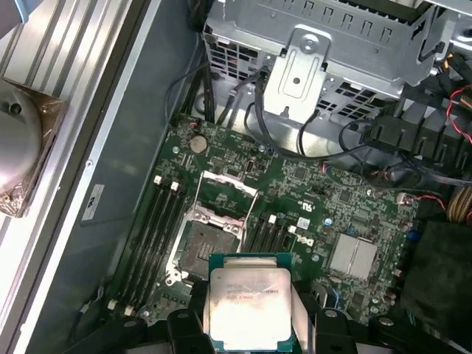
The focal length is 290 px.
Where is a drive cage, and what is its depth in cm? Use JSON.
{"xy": [317, 51], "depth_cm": 26.6}
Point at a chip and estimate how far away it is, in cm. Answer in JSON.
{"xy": [247, 308], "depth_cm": 15.3}
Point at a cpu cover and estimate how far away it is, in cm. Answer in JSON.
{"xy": [214, 177], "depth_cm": 34.1}
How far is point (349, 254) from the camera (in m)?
0.32
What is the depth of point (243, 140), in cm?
34.4
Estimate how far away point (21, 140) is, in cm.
33.3
